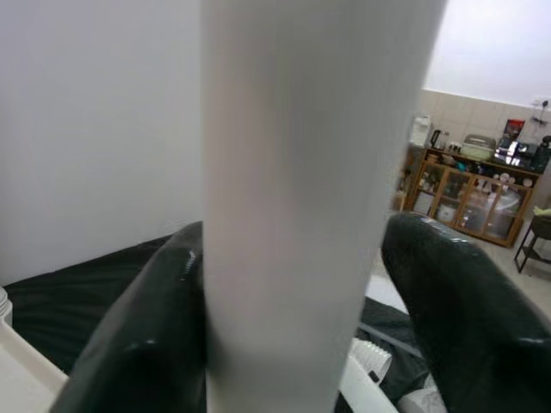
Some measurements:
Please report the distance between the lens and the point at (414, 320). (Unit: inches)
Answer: 3.0 in
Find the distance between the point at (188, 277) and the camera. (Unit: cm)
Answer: 6.4 cm
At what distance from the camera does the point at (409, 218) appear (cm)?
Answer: 8.5 cm
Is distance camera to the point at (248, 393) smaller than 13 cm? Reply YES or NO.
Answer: YES
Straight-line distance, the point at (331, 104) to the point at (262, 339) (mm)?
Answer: 41 mm
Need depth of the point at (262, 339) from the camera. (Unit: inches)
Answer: 2.4 in
